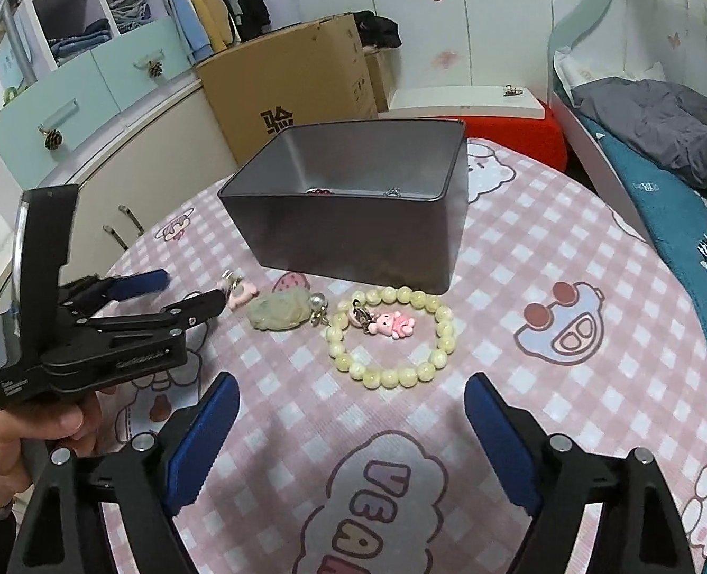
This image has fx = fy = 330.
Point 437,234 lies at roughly 6.0 in from the camera.
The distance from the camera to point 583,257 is 6.9 in.
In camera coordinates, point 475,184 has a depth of 9.4 in.
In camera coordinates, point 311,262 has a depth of 8.3 in.
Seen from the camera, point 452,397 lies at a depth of 5.8 in.
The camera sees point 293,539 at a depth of 4.6 in.
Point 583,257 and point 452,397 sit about 5.1 in from each other.
